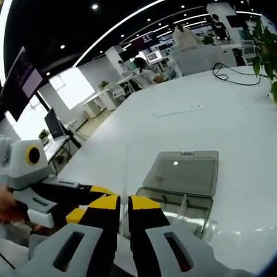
- How far is the surface at (28, 124) from the surface at (202, 214) in meters?
- approx 5.10m
- Looking at this photo, what's the depth of the surface at (118, 189) in meters?
- Maybe 0.34m.
- Which one is deeper in the image, the surface at (28, 124) or the surface at (60, 94)?
- It would be the surface at (60, 94).
- which is nearer, the surface at (28, 112) or the surface at (70, 103)
- The surface at (28, 112), I think.
- I want the one farther from the camera, the surface at (202, 214) or the surface at (61, 58).
- It would be the surface at (61, 58).
